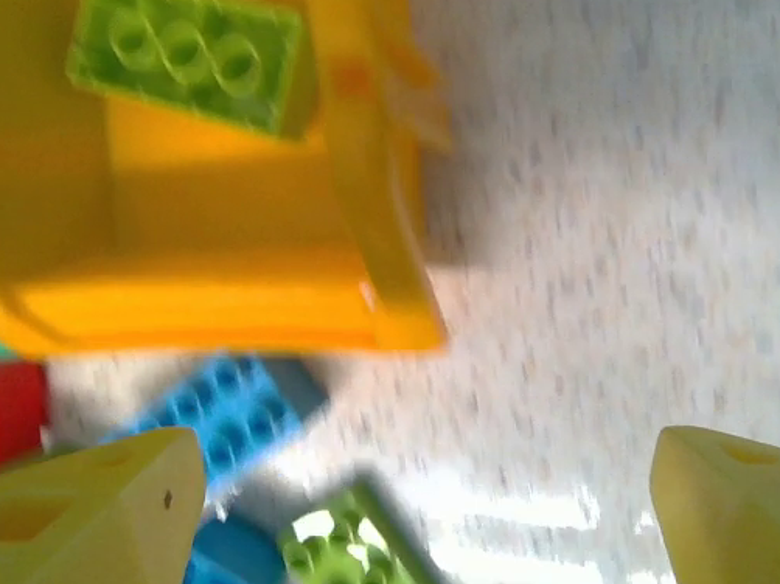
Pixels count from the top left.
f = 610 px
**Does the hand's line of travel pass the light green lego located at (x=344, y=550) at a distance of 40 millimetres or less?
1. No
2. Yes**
1

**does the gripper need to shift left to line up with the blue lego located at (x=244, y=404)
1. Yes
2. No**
1

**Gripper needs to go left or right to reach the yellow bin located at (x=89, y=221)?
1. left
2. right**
1

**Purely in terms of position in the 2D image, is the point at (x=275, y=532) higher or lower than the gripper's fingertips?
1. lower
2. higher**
1

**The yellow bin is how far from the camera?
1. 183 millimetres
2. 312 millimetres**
1

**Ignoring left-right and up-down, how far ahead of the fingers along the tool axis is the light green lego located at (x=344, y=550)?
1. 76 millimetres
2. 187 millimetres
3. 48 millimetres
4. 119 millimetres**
3

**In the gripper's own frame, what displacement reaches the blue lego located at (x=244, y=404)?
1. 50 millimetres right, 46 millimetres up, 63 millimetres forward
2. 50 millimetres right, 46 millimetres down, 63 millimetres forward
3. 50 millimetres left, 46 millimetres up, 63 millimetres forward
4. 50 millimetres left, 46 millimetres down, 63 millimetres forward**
4

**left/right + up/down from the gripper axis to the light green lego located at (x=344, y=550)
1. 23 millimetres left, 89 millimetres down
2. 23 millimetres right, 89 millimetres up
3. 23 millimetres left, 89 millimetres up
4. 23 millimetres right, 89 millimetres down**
1

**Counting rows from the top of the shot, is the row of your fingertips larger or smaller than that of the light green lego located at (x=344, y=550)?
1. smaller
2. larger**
1

